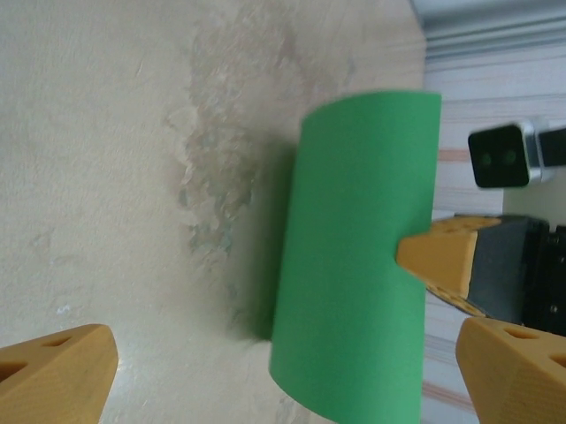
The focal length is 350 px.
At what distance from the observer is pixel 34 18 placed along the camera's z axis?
0.469ft

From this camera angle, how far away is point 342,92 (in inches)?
15.87

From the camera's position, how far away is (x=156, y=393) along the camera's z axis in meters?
0.217

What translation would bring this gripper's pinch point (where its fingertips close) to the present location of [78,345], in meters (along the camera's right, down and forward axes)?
(-0.048, -0.002, -0.014)

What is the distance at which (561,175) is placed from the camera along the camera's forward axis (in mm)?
202

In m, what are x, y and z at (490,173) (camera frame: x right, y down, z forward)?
(0.142, -0.024, 0.229)

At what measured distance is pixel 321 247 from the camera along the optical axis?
0.220 m

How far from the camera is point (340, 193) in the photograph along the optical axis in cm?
21.4

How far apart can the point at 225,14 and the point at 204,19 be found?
2.1cm

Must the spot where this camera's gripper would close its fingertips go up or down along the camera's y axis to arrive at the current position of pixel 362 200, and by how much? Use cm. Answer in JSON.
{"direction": "up", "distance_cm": 4.0}

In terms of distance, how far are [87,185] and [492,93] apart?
31.04 inches

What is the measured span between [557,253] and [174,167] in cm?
22.6

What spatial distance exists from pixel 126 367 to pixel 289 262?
0.397ft

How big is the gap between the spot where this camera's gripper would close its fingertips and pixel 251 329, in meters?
0.216

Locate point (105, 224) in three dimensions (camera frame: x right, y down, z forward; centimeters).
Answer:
(-9.0, 0.8, 17.8)

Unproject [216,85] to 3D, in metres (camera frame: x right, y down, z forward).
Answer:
(-0.043, -0.084, 0.233)

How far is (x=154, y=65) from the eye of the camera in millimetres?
192

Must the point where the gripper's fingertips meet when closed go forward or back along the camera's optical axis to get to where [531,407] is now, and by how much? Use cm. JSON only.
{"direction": "back", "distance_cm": 2.6}

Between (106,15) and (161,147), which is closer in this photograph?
(106,15)

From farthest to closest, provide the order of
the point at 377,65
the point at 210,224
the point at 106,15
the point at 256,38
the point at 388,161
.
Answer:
1. the point at 377,65
2. the point at 256,38
3. the point at 210,224
4. the point at 388,161
5. the point at 106,15

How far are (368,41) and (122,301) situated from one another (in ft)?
1.414

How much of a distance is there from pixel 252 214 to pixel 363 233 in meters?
0.107

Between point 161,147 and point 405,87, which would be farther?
point 405,87

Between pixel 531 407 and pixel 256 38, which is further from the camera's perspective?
pixel 256 38

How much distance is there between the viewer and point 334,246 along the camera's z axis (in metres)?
0.213

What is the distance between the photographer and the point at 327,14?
1.162 feet

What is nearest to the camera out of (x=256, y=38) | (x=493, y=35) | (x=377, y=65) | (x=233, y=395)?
(x=256, y=38)
